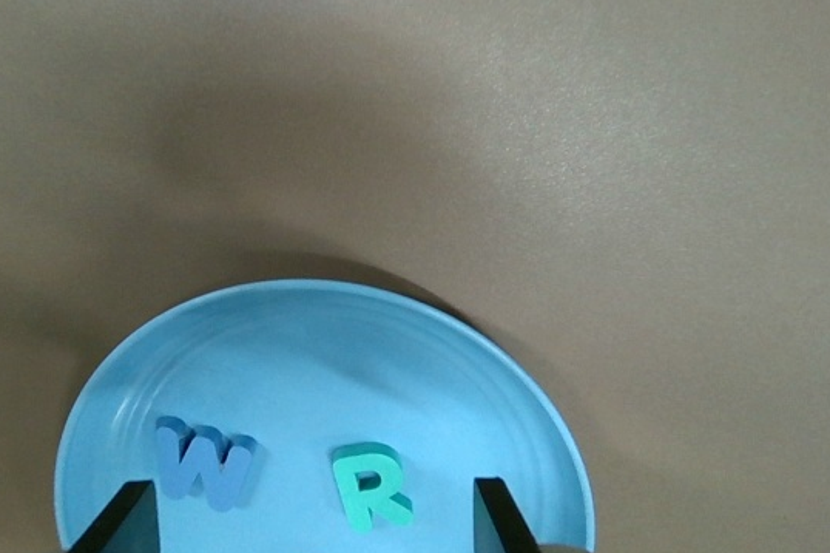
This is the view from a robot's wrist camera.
Input: What move in the plane at right angles to the fingers makes the tool tip face the blue plate at (312, 368) head-on? Use a full sentence.
Output: The move is 4 mm to the left and 18 mm up.
Input: How far in front of the tool tip does the blue plate at (312, 368) sit along the approach axis, ignoring sideways offset? Tell me briefly.
Output: Still 61 mm.
